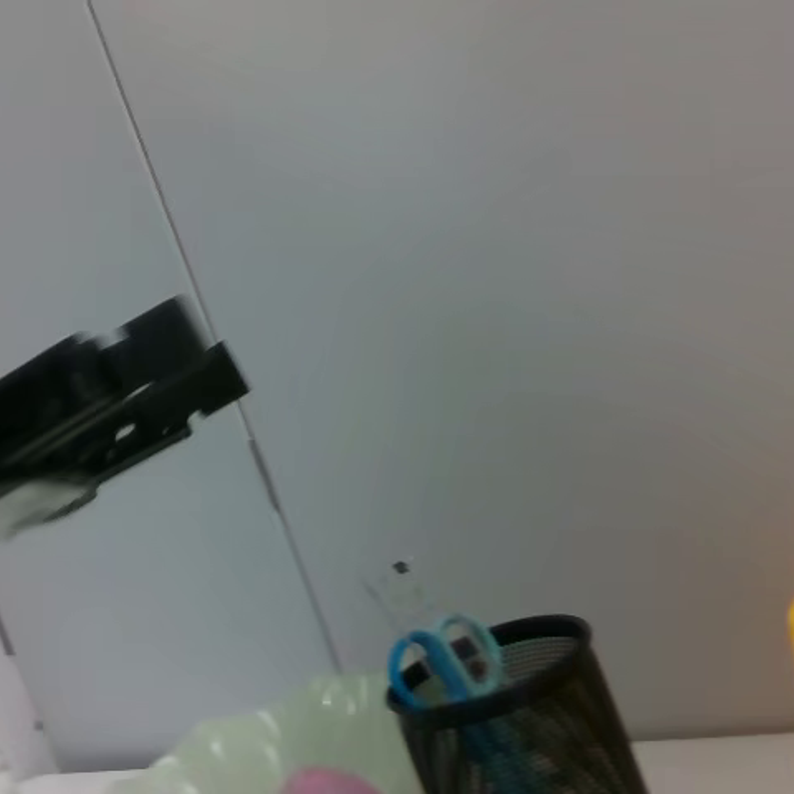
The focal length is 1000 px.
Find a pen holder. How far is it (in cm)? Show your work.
Location: (546, 731)
Edge pixels: (414, 764), (609, 696)
Size in the image = √((609 − 414)² + (764 − 696)²) = 207 px
True size ≈ 7.4 cm
Depth = focal length × true size ÷ size in the image = 1000 × 7.4 ÷ 207 = 35.7 cm
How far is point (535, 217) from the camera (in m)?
0.48
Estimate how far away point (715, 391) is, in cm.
44.6
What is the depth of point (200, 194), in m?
0.61
